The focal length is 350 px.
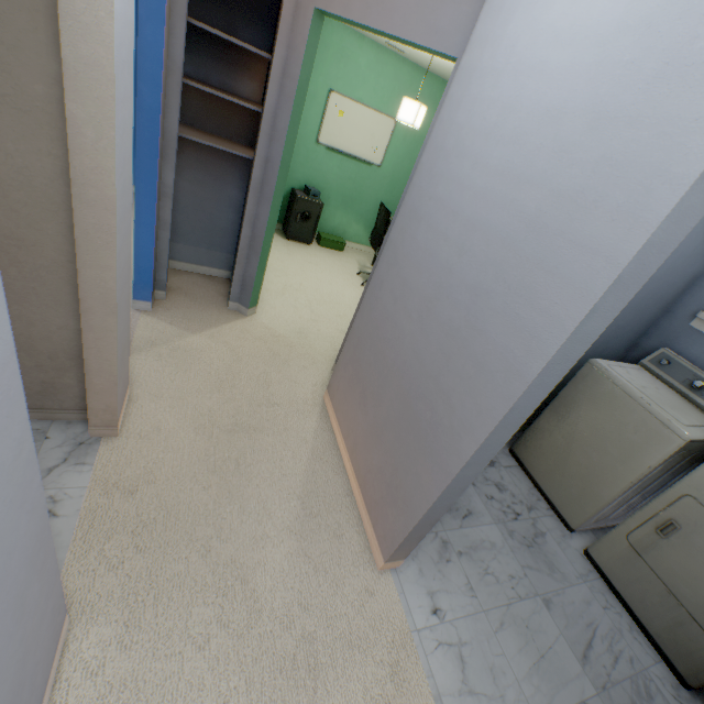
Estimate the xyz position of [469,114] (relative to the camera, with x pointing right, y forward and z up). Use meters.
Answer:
(0.48, 1.45, 0.98)

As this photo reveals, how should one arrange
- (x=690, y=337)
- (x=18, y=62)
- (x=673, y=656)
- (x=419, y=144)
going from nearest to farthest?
1. (x=18, y=62)
2. (x=673, y=656)
3. (x=690, y=337)
4. (x=419, y=144)

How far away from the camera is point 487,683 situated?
149 cm

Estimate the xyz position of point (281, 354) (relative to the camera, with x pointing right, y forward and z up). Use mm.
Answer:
(-570, 2826, -22)

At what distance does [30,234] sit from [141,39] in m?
1.31

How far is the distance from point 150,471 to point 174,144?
2003 millimetres

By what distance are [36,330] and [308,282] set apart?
9.46 feet

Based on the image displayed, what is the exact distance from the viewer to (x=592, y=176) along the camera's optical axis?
0.97 metres

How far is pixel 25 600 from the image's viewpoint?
2.54 feet

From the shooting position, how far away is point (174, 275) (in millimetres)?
3229

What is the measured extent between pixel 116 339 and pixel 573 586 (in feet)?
8.91

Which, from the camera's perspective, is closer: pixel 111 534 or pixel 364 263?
pixel 111 534

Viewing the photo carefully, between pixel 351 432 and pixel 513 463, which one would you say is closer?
pixel 351 432

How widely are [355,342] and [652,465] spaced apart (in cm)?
183

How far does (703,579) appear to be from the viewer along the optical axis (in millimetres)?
1739

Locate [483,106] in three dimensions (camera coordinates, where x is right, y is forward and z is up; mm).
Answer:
(516, 1382, 965)

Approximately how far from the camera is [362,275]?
16.2 feet

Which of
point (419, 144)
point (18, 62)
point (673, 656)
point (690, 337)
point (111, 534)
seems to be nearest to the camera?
point (18, 62)

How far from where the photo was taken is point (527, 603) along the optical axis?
184 cm

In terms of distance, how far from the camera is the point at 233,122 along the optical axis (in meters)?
2.77

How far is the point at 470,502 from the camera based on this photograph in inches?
89.2

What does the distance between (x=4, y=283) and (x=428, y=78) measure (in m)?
5.27

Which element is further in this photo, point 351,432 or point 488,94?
point 351,432
